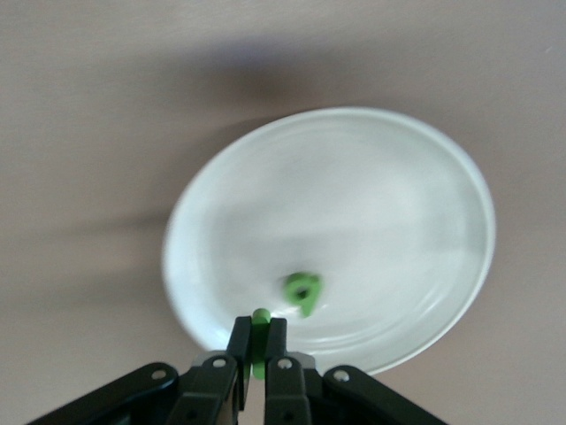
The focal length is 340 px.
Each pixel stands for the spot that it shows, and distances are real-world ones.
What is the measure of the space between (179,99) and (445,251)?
18.9cm

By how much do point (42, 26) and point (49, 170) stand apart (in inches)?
2.97

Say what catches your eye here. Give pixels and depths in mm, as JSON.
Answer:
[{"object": "round cream-beige plate", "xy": [398, 177], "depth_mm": 206}]

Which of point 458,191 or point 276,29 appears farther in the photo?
point 458,191

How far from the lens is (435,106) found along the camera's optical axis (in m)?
0.193

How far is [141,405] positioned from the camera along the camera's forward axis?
0.323 ft

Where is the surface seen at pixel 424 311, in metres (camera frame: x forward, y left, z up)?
(0.243, -0.099, -0.069)

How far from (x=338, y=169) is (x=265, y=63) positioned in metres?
0.071

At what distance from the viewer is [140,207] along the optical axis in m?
0.210

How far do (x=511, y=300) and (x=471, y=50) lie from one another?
7.43 inches

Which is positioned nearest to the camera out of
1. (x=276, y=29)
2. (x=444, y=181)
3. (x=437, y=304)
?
(x=276, y=29)

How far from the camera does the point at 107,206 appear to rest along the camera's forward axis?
0.683ft

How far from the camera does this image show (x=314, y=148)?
0.193 meters

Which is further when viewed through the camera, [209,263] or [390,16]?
[209,263]

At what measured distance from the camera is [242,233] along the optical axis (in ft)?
0.707

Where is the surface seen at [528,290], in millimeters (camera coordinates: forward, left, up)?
(257, -184, -58)

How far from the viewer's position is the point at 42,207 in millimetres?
206

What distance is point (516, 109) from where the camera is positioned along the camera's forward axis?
0.196m
